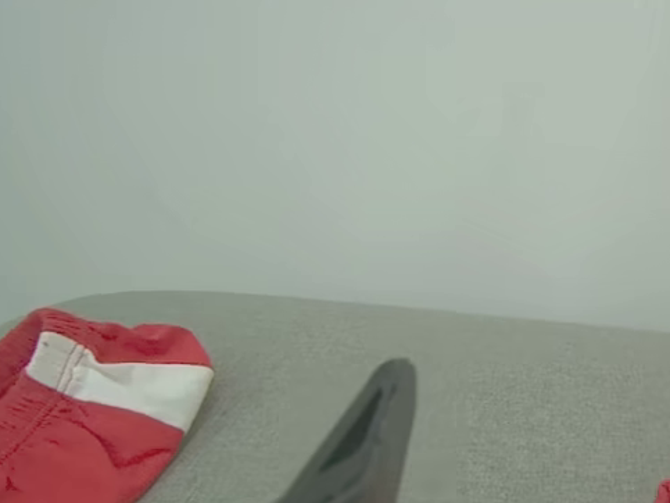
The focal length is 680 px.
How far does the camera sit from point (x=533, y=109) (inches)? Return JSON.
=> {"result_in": 22.4}
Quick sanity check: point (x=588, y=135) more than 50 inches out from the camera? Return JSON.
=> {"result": false}
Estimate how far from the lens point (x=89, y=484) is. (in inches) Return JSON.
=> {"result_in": 11.9}
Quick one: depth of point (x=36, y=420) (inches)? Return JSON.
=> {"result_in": 12.7}
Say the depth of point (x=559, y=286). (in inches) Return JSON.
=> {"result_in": 23.9}
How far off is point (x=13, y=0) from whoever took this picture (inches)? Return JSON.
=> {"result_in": 26.6}
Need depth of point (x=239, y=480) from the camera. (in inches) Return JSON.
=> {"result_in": 12.2}
